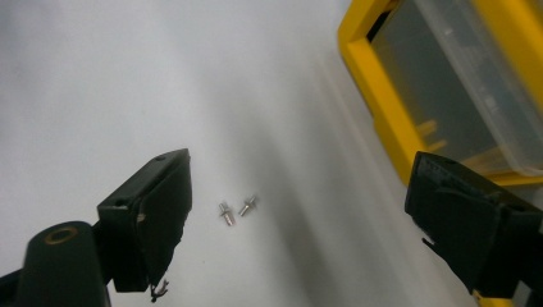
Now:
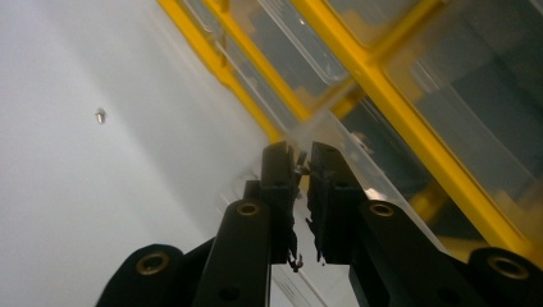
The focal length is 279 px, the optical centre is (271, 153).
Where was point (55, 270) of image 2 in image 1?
out of view
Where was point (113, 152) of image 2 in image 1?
[228, 289]
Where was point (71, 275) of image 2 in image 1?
out of view
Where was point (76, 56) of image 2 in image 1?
[202, 114]
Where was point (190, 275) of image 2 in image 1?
on the gripper
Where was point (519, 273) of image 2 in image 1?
on the gripper
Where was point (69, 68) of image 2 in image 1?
[189, 131]
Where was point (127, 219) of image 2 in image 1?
out of view
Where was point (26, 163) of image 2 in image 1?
hidden
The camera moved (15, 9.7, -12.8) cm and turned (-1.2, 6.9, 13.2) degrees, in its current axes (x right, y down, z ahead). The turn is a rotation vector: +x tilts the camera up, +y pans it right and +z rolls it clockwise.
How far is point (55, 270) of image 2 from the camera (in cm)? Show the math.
Same point in image 1: out of view, so can't triangulate
Depth ≈ 28.8 cm
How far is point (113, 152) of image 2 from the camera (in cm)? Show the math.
Same point in image 1: (228, 289)
Lens distortion: small
Without the rotation = (228, 289) rotated by (1.2, -6.9, -13.2) degrees = (226, 295)
Parallax in y = 295 - 152 = 143 px
Pixels from centre = 295 - 153 = 142 px
Depth = (focal length · move down - pixels from centre · move ahead) / parallax = (279 · 9.7 - 142 · (-12.8)) / 143 = (2706.3 - (-1817.6)) / 143 = 4523.9 / 143 = 31.6 cm
